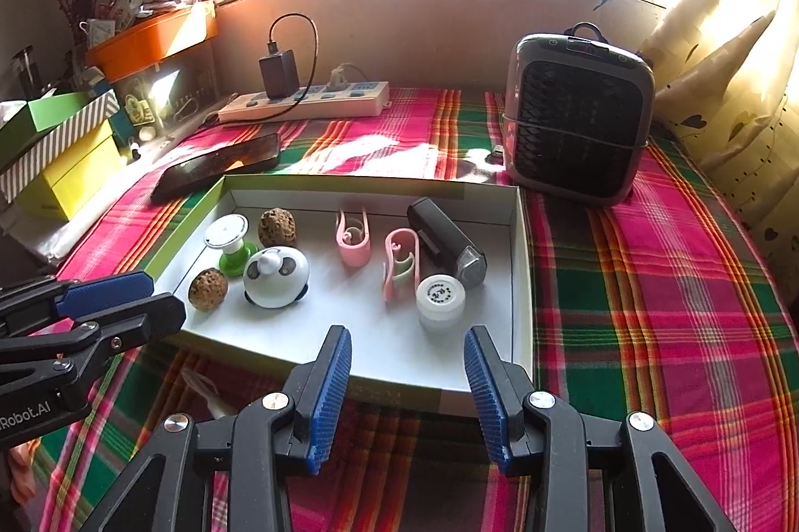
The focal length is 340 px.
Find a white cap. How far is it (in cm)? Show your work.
Pixel: (439, 293)
Opposite edges: (440, 274), (440, 330)
Size in pixels = 330 - 274 = 56 px
True size ≈ 3.1 cm
Depth = focal length * true size / size in pixels = 340 * 3.1 / 56 = 18.8 cm
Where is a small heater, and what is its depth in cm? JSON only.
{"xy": [579, 97], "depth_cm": 20.6}
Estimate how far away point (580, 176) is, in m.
0.24
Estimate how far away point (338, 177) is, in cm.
24.5
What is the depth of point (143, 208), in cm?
30.8
